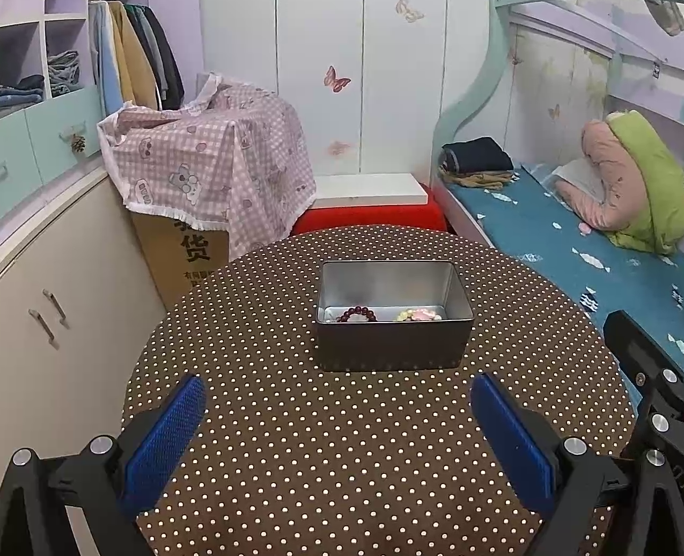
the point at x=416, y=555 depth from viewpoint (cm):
17.8
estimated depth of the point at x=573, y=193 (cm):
127.0
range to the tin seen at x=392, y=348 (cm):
30.1
